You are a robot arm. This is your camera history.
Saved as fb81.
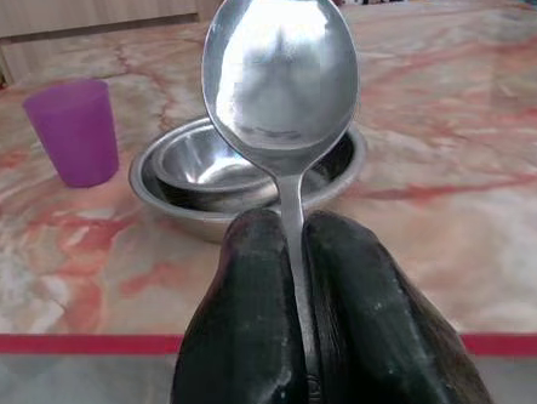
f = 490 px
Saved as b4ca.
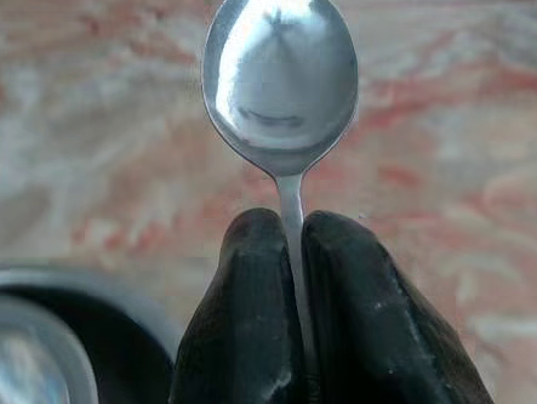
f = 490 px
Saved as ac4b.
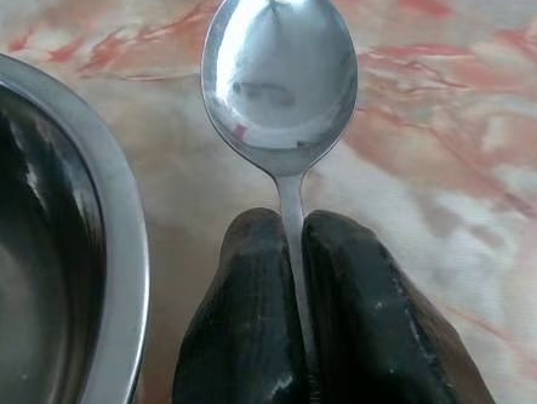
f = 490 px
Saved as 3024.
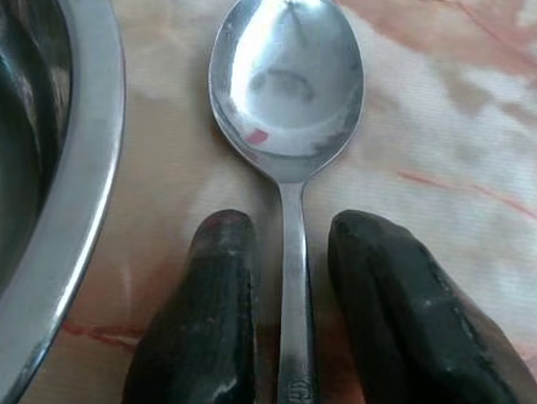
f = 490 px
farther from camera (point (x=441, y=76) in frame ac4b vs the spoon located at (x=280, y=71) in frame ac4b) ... point (x=441, y=76) in frame ac4b
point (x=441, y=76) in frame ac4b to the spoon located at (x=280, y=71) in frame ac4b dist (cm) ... 10.8
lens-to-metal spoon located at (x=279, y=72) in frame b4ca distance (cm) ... 12.5
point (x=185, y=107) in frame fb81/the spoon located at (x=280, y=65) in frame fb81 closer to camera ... spoon located at (x=280, y=65) in frame fb81
